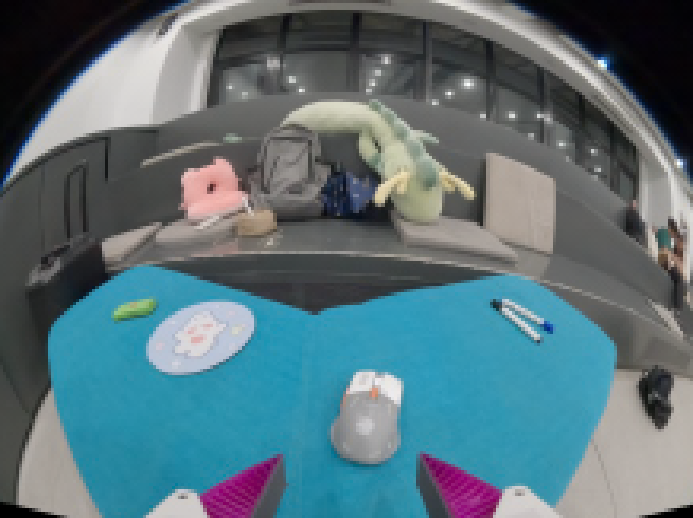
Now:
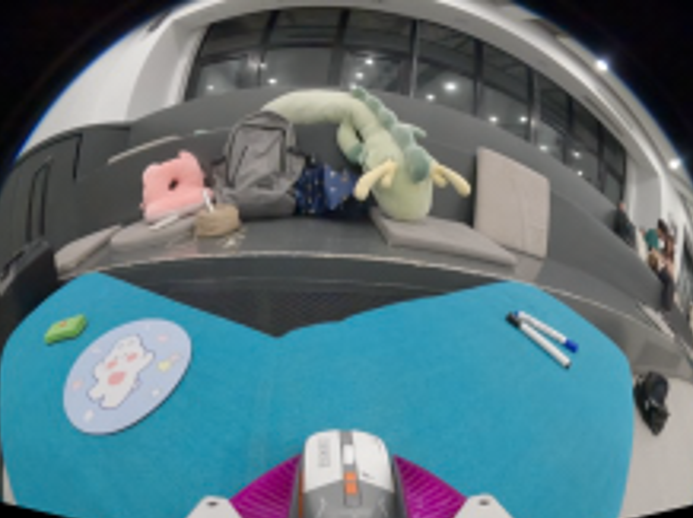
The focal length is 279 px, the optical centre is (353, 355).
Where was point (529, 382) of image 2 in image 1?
[498, 350]
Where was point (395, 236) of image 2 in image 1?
[409, 237]
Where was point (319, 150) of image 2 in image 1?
[342, 158]
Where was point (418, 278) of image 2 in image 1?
[426, 272]
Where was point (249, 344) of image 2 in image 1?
[296, 318]
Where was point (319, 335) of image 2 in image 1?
[345, 312]
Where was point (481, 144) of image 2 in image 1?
[489, 149]
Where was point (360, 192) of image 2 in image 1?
[379, 199]
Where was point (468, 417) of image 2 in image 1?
[443, 366]
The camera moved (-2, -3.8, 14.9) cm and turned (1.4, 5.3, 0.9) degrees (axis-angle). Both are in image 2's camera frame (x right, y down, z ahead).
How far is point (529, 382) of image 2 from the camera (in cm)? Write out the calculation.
In image 1: (498, 350)
Lens distortion: too large to triangulate
Depth ≈ 31.2 cm
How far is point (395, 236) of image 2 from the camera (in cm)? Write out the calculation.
In image 1: (409, 237)
Lens distortion: too large to triangulate
Depth ≈ 72.1 cm
